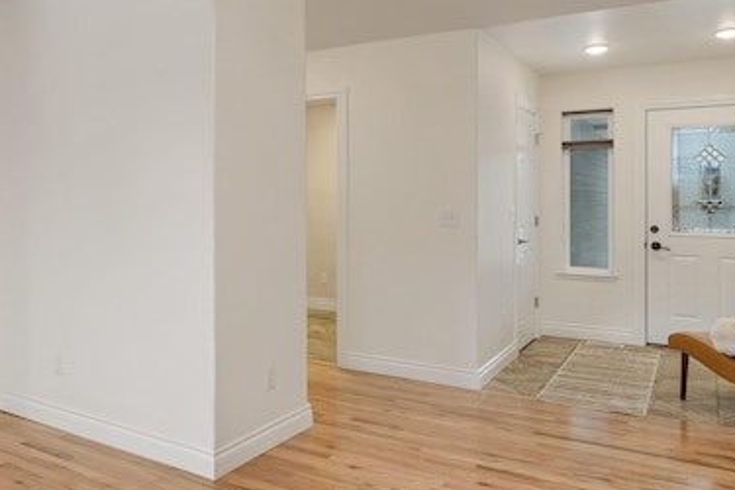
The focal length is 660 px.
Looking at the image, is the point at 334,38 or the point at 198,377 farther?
the point at 334,38

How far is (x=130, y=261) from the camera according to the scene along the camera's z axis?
308 cm

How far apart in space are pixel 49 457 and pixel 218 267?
124cm

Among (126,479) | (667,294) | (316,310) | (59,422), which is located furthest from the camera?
(316,310)

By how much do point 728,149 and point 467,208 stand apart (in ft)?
8.65

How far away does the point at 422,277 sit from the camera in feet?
15.4

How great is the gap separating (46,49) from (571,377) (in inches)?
159

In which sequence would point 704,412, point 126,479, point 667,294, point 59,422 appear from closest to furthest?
point 126,479
point 59,422
point 704,412
point 667,294

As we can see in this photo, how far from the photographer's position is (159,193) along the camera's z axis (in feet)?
9.77

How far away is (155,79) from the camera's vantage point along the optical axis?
9.68 feet

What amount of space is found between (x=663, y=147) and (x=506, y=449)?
359 centimetres

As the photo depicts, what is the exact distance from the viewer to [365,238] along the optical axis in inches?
192

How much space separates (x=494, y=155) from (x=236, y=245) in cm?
251

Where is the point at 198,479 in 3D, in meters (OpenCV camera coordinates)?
(-0.75, 1.03, 2.87)

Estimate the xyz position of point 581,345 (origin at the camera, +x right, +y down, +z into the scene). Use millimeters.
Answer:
(1793, 853, 5988)

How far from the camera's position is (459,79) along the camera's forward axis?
4480 mm

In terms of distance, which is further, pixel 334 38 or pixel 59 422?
pixel 334 38

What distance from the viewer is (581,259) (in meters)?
6.30

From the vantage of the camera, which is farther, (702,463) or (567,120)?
(567,120)

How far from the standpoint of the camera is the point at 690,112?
5.82 meters

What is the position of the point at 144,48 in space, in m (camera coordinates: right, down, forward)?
(-1.06, -0.93, 2.97)

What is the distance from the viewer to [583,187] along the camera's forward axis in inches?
246

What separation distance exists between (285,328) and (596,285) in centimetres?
375
